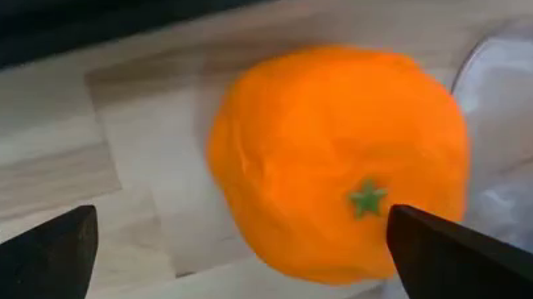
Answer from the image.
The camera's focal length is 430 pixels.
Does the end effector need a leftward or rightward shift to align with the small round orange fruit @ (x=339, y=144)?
Right

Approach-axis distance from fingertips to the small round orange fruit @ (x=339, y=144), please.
9 millimeters

